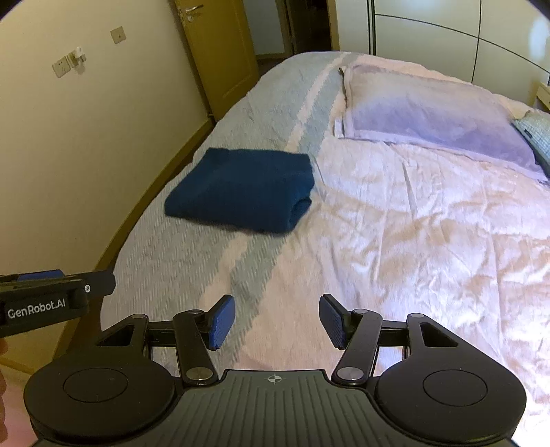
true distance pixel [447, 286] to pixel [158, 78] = 163.8 centimetres.
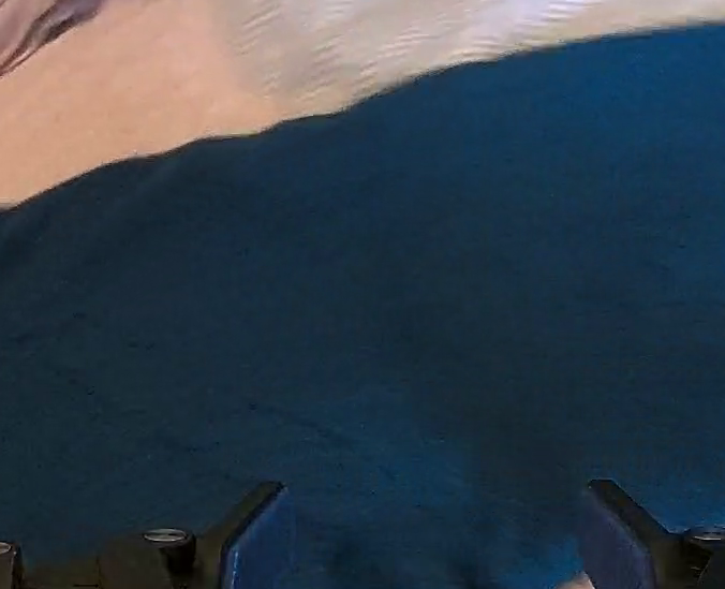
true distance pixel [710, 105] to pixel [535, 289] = 6.4 centimetres.
